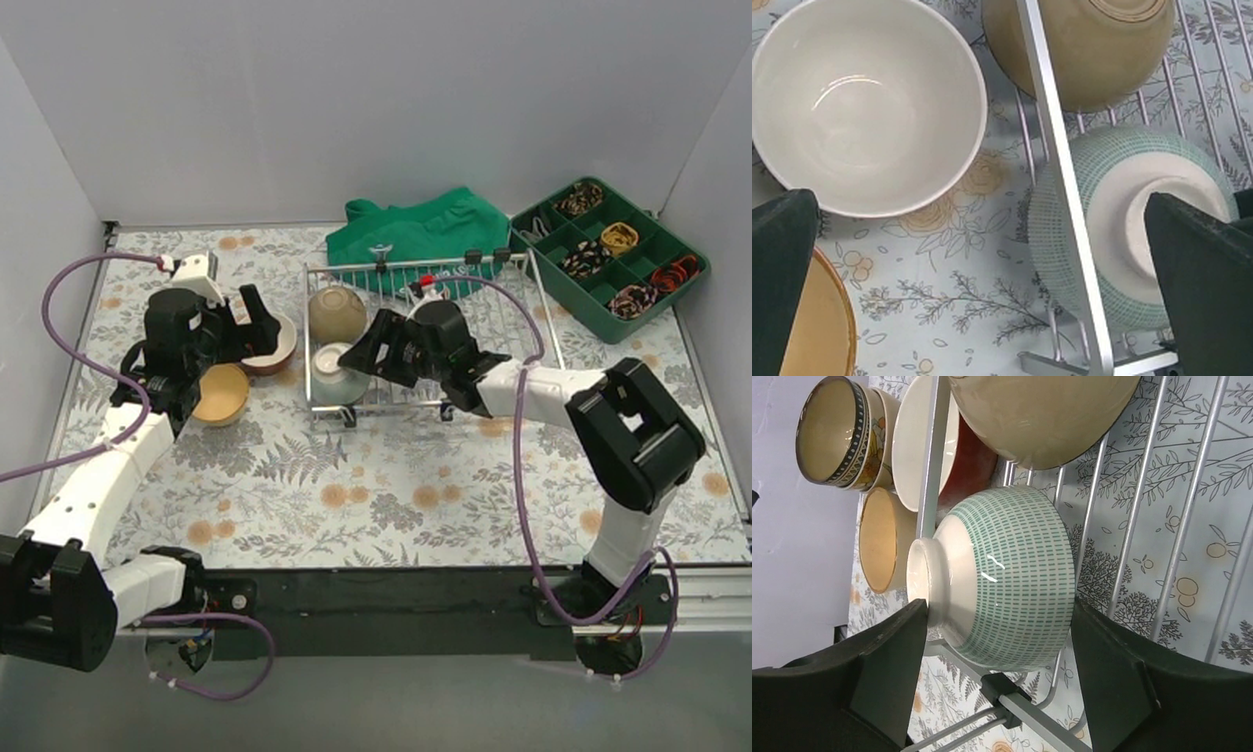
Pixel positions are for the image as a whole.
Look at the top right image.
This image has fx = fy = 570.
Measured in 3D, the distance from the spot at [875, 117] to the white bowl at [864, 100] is 1.1cm.
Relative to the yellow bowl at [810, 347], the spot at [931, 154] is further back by 6.4cm.
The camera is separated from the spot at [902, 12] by 28.6cm.
